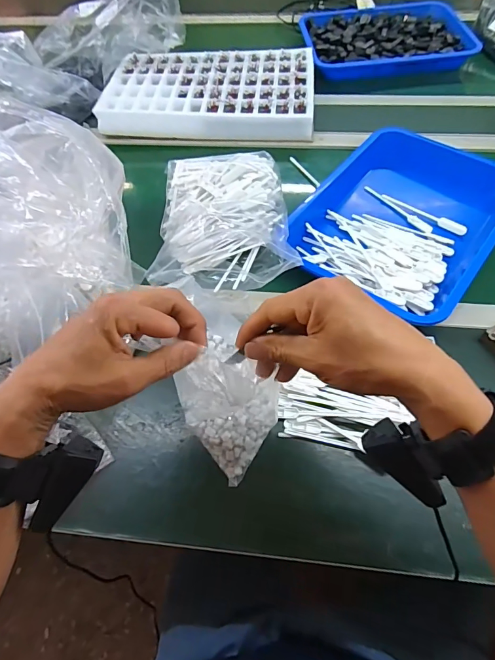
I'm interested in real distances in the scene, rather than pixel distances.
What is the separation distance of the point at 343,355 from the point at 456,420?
82 millimetres

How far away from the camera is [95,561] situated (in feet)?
3.517

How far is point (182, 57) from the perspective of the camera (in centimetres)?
85.8

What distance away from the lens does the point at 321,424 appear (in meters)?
0.467

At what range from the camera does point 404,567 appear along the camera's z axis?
0.395 metres

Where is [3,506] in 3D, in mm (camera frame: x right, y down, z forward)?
(-173, 125, 277)

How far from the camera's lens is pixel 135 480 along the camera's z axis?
45.3 cm

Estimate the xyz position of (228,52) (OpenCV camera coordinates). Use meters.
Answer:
(-0.042, -0.609, 0.857)

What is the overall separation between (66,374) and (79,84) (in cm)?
79.3

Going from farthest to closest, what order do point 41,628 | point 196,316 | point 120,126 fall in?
point 41,628 > point 120,126 > point 196,316

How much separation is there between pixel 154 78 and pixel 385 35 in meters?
0.536

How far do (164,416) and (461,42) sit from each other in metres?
0.992

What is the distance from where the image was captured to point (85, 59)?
84.8 centimetres

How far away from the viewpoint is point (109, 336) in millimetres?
275

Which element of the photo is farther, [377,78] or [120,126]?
[377,78]

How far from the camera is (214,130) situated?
75.5cm

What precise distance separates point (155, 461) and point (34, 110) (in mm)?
413

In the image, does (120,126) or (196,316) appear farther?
(120,126)

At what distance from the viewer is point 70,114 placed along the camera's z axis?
2.649ft

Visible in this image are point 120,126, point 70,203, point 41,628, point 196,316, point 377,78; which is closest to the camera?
point 196,316

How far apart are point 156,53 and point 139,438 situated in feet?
2.778

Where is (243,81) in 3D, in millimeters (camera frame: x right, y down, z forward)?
(-9, -500, 788)

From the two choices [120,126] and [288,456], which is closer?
[288,456]
